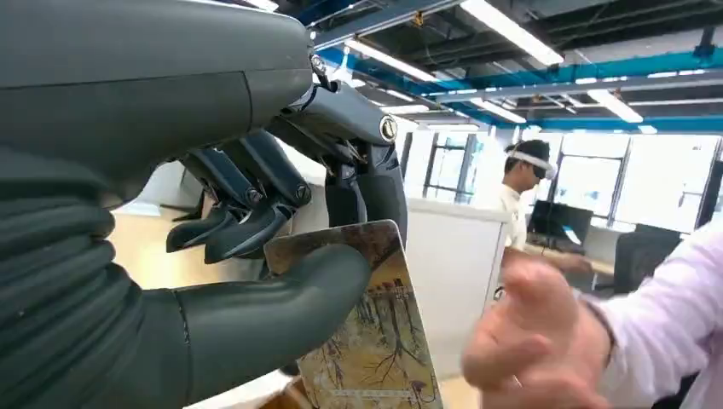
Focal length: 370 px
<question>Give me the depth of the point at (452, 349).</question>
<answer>Roughly 47.7 centimetres</answer>
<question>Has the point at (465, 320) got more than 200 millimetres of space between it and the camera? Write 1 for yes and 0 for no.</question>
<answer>1</answer>
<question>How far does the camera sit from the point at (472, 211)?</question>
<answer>Roughly 45.5 centimetres</answer>
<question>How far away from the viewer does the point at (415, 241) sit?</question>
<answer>Roughly 41.4 centimetres</answer>
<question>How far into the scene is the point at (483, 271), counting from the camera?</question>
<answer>Roughly 48.6 centimetres</answer>
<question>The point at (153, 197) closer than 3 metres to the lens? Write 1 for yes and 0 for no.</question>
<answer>1</answer>
